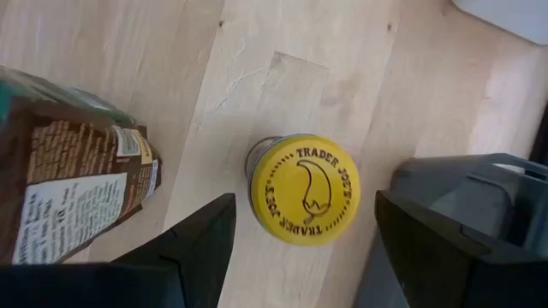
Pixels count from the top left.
* **left/right shift for the yellow-lidded jar at (305, 190) (millimetres):** right by 2
* **depth of the yellow-lidded jar at (305, 190) (millimetres):** 118
